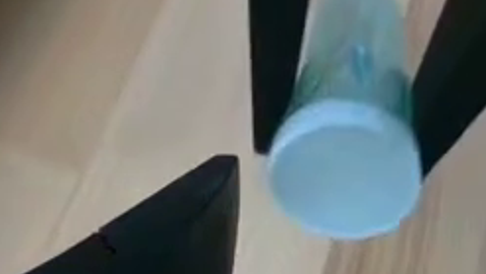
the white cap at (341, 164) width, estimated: 0.03 metres
